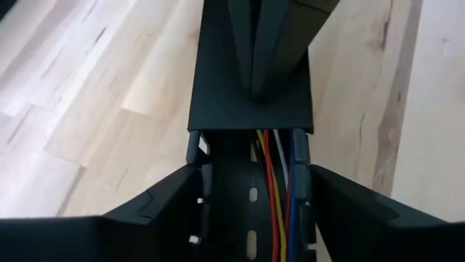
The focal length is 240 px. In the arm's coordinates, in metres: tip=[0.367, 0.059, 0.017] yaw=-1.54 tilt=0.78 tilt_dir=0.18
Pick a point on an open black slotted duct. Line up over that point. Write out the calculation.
Open black slotted duct: pixel (250, 217)
Where the gripper would land: (256, 175)
Error right in the image ≈ -0.005 m
Error up in the image ≈ -0.018 m
Image right, in the arm's axes = (cos(yaw), sin(yaw)) = (cos(-1.54), sin(-1.54)) = (0.031, -1.000)
Image up, in the arm's axes = (-sin(yaw), cos(yaw)) = (1.000, 0.031)
Move = error right × image right + error up × image up = -0.005 × (0.031, -1.000) + (-0.018) × (1.000, 0.031) = (-0.018, 0.004) m
New position = tip + move = (0.367, 0.059) + (-0.018, 0.004) = (0.349, 0.063) m
Length of the move = √((-0.018)² + 0.004²) = 0.018 m
Lined up before moving (within 0.02 m)? 0.018 < 0.02, so yes
